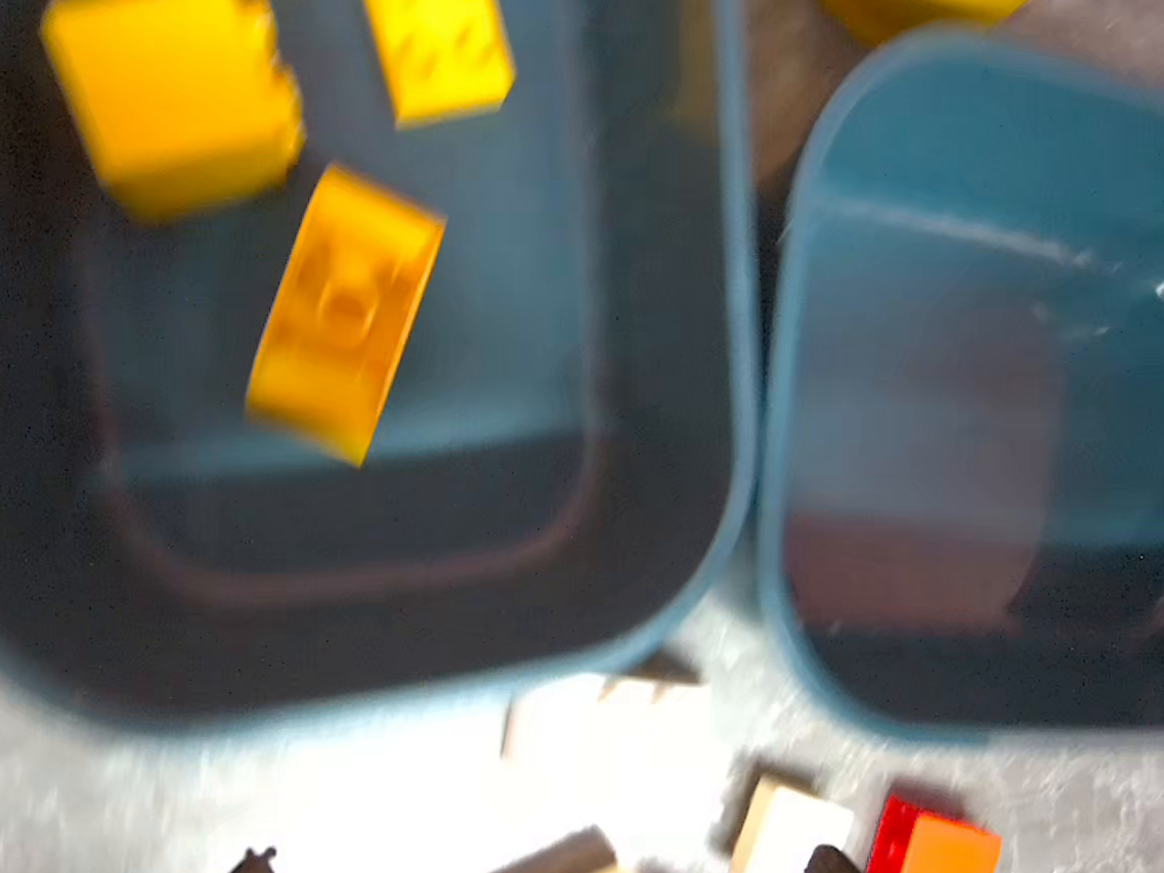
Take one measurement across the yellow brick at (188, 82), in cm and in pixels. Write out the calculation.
Physical size ≈ 4.5 cm
Edges: (75, 122), (275, 52)
Size in pixels = sqrt((275 - 75)^2 + (122 - 52)^2) = 212 px
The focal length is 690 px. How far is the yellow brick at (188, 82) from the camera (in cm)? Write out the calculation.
Distance from the camera = focal length * physical size / size in pixels = 690 * 4.5 / 212 = 14.6 cm
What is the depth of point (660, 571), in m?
0.16
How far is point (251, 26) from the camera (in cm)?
15.5
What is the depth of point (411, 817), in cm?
21.0
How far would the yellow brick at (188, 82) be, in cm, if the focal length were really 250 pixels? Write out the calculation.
Distance from the camera = focal length * physical size / size in pixels = 250 * 4.5 / 212 = 5.3 cm
